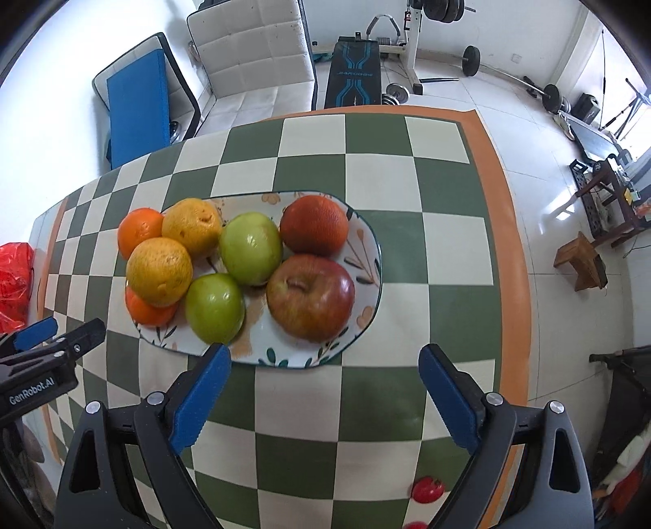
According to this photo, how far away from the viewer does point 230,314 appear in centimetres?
18.2

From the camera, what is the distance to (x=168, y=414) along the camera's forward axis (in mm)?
61

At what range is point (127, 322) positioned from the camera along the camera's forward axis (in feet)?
0.784

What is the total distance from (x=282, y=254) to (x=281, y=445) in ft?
0.578

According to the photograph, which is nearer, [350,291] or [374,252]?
[350,291]

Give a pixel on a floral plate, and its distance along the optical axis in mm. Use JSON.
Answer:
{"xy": [358, 260], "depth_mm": 210}

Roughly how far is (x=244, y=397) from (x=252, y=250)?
0.137 metres

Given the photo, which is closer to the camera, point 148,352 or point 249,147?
point 148,352

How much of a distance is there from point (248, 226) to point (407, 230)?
0.146m

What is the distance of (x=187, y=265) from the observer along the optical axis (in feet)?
0.567

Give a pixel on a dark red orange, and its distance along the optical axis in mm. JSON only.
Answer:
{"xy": [314, 225], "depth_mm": 179}

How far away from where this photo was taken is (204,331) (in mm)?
178

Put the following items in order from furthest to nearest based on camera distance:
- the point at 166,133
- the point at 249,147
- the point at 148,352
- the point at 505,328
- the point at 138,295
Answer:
1. the point at 166,133
2. the point at 249,147
3. the point at 148,352
4. the point at 505,328
5. the point at 138,295

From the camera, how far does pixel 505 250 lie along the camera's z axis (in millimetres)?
213

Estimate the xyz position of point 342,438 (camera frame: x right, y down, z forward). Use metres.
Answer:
(0.017, 0.146, 0.191)

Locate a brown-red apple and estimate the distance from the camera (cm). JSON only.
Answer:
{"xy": [311, 296], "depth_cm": 16.0}

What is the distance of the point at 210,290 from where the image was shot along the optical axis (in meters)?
0.178

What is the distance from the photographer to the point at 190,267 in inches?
7.01

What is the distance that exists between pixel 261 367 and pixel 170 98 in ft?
3.350

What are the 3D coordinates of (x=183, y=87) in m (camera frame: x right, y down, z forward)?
(-0.530, -0.715, 0.637)

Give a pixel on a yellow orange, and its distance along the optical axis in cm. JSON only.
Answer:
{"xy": [159, 271], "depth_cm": 15.2}
